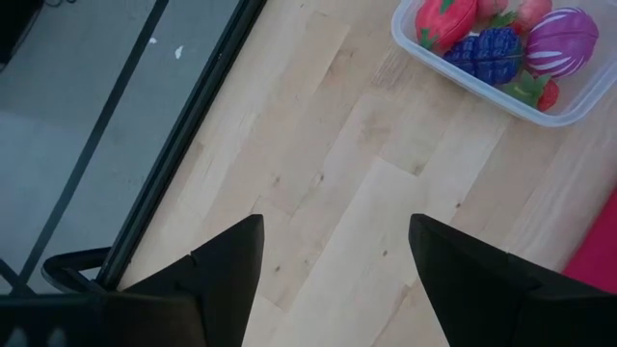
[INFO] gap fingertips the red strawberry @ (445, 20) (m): 0.251
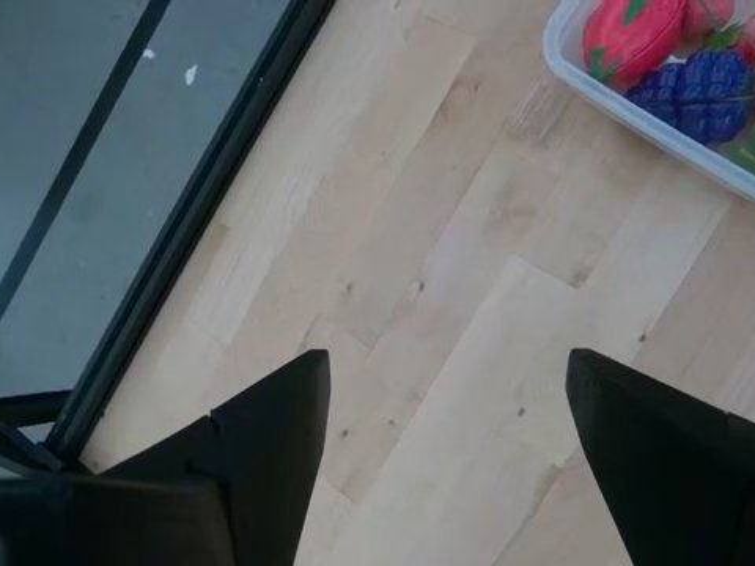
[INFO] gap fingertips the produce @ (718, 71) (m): 0.249
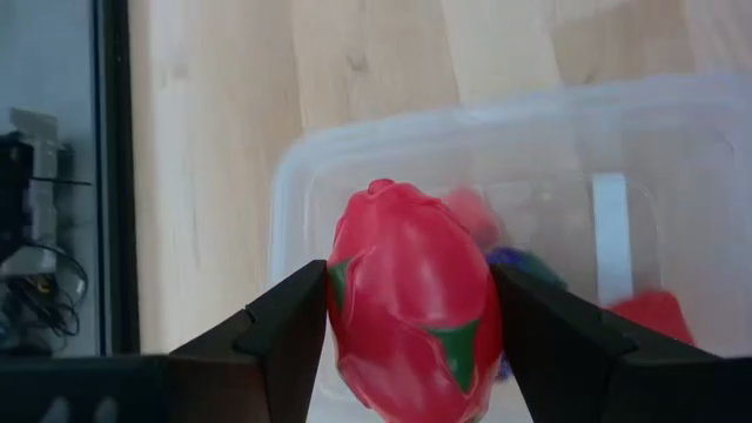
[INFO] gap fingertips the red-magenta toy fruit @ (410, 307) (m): 0.026
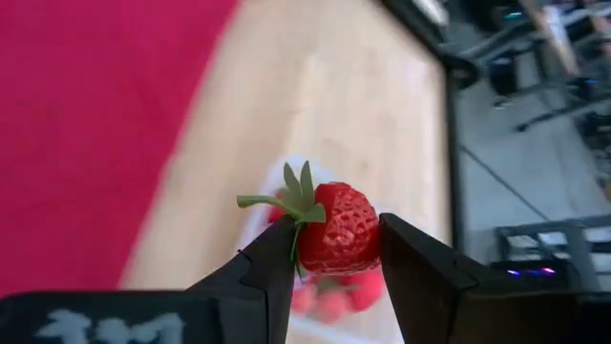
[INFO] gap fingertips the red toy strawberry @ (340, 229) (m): 0.017
